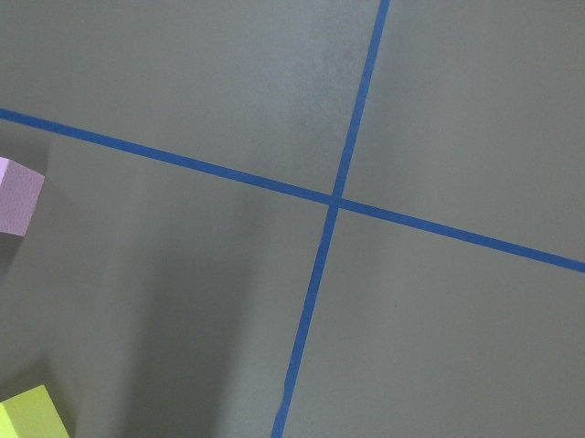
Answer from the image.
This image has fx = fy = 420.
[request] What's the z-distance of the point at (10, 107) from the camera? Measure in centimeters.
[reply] ~41.7 cm
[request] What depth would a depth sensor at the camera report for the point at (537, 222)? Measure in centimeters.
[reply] ~42.8 cm
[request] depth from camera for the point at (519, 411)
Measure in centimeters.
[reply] ~40.0 cm
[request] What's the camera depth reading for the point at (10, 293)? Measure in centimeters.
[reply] ~39.2 cm
